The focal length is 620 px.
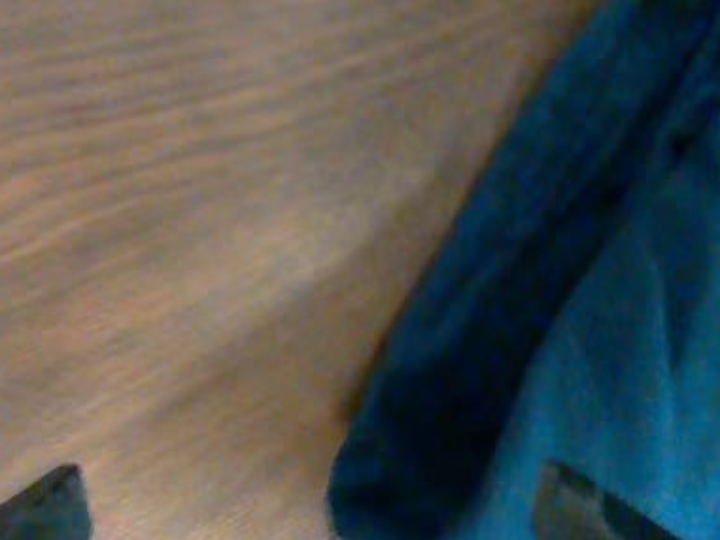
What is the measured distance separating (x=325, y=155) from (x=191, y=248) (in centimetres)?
4.8

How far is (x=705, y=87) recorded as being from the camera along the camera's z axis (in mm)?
231

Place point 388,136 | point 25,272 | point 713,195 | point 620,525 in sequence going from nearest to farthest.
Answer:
point 620,525, point 25,272, point 388,136, point 713,195

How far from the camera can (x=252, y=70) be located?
0.17 m

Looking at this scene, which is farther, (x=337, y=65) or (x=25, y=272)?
(x=337, y=65)

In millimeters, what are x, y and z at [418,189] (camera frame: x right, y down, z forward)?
(17, -24, 189)

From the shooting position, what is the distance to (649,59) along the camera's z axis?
0.23 m

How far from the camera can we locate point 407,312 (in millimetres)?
183

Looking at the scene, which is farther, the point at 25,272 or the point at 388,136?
the point at 388,136

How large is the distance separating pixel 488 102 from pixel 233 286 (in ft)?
0.34

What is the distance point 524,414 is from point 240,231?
0.329 ft

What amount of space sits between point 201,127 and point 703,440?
192 mm

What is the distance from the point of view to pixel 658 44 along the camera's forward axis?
227 millimetres

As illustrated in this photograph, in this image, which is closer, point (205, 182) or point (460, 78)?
point (205, 182)

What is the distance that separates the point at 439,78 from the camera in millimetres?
196

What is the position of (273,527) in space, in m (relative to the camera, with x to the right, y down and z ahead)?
(-0.024, 0.070, 0.164)

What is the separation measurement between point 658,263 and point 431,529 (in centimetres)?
11.7

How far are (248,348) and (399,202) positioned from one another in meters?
0.06

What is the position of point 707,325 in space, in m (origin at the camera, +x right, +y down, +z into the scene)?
(0.119, 0.019, 0.218)

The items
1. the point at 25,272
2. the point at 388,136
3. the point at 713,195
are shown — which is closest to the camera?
the point at 25,272

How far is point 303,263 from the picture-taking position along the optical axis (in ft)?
0.57

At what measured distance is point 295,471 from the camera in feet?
0.55

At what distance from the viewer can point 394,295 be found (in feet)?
0.60
